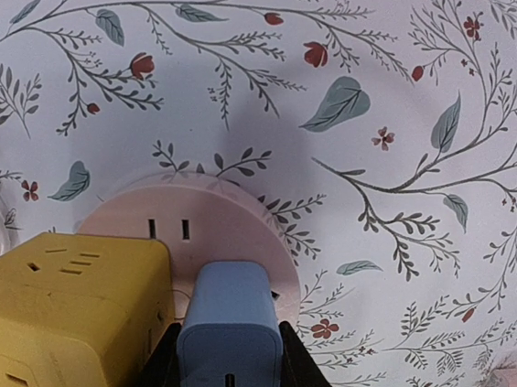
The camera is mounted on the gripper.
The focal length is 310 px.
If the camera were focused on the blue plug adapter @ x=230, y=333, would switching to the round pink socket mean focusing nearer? no
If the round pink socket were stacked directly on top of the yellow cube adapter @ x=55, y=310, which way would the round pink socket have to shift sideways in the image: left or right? left
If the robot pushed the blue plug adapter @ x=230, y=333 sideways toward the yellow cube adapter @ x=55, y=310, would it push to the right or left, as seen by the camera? left
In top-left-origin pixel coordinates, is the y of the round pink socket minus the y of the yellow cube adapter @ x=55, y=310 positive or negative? negative
